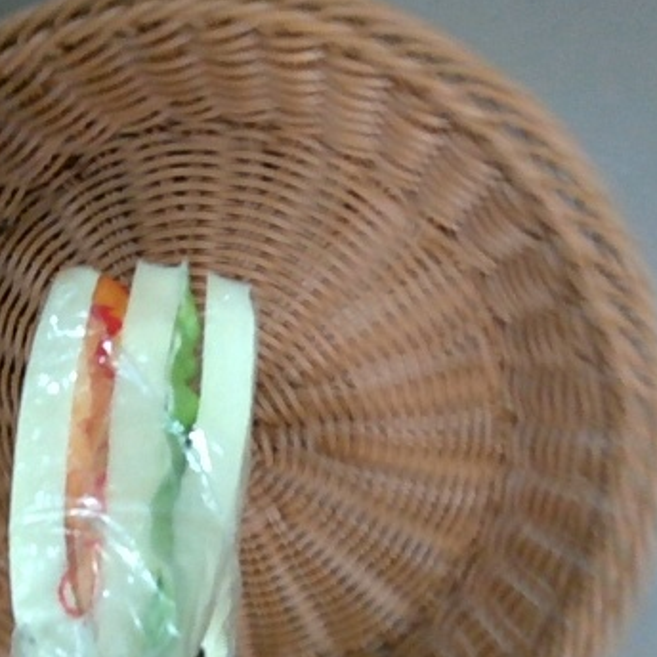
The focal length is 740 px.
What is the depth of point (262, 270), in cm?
27.4
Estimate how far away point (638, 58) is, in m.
0.24
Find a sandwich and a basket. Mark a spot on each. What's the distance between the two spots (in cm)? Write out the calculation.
Sandwich: pixel (127, 499), depth ≈ 13.7 cm
Basket: pixel (432, 388), depth ≈ 26.9 cm
Gap across the image ≈ 9.6 cm
Depth gap = 26.9 - 13.7 = 13.2 cm
Straight-line distance = √(gap across the image² + depth gap²) = √(9.6² + 13.2²) = 16.3 cm
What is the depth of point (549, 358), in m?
0.25
